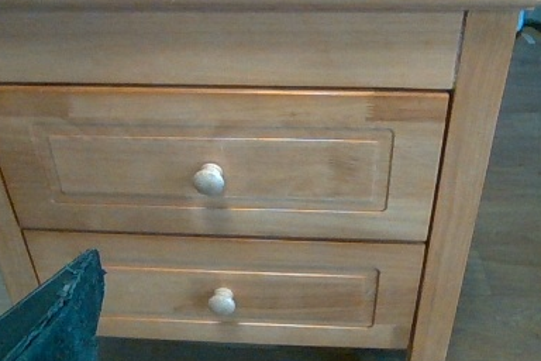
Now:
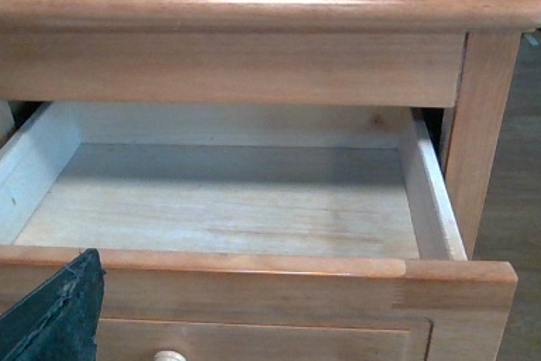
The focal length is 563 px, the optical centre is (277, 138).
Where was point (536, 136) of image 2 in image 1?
[533, 132]
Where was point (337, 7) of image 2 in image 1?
out of view
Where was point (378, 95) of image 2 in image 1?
[375, 76]
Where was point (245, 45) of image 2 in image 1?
[240, 24]
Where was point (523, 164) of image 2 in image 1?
[520, 160]
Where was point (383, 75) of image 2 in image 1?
[381, 55]
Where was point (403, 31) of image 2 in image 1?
[401, 9]
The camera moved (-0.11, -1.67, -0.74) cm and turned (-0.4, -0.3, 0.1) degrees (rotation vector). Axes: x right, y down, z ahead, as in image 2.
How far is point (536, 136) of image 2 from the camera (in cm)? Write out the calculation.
In image 1: (533, 132)
Lens distortion: small
With the camera's turn undone = (533, 132) rotated by (0.4, 0.3, -0.1) degrees = (537, 128)
Parallax in y = 128 - 136 = -8 px, too small to triangulate
Estimated depth: about 112.5 cm
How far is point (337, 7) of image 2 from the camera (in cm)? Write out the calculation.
In image 1: out of view, so can't triangulate
Estimated depth: about 37.9 cm
